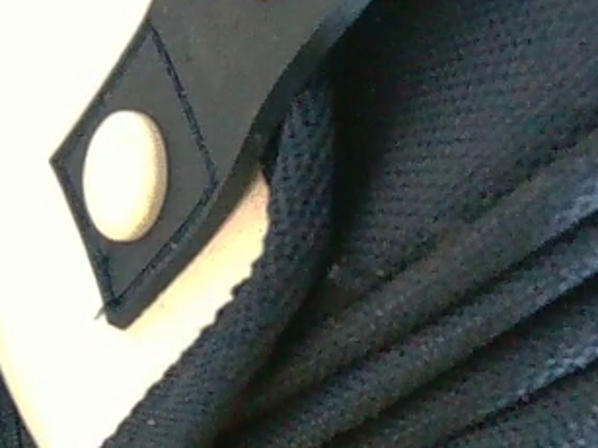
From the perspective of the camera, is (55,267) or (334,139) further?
(55,267)

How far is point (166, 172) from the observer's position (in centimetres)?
8.5

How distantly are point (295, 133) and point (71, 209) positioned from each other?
0.04 metres

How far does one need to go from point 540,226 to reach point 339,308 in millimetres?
21

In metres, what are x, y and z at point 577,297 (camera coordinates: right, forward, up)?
(0.024, 0.067, -0.006)

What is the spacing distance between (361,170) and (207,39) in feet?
0.07

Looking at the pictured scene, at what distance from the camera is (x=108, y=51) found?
0.09 m

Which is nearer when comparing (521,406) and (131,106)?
(521,406)

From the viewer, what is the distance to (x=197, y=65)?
8.0 cm

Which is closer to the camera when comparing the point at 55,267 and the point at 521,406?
the point at 521,406

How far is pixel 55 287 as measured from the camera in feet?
0.33

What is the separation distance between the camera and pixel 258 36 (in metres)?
0.07

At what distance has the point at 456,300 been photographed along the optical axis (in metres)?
0.07

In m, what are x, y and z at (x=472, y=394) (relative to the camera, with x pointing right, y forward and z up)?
(0.016, 0.070, -0.016)

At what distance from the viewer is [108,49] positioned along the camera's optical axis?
0.09 meters

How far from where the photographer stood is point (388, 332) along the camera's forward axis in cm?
7.2

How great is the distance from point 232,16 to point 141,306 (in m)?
0.04

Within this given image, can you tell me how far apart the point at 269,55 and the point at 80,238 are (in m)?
0.04

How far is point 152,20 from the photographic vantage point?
85 millimetres

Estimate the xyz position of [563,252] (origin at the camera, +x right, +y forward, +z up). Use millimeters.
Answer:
(22, 65, -2)

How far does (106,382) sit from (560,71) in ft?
0.20
